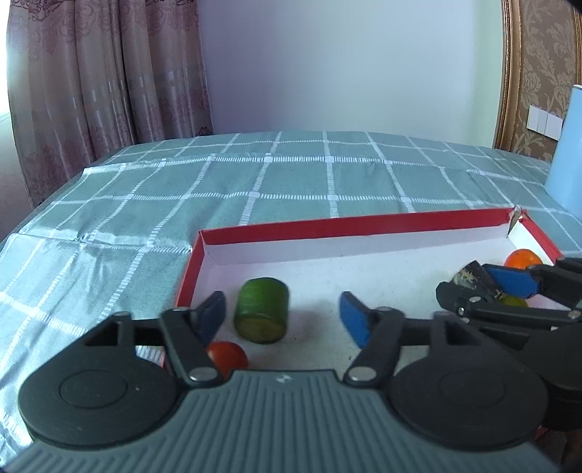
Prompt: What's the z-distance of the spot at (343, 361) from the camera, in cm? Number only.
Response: 14.4

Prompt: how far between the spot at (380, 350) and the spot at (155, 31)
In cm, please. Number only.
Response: 119.0

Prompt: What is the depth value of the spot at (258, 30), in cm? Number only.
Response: 87.0

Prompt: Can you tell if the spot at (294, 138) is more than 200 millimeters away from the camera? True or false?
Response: True

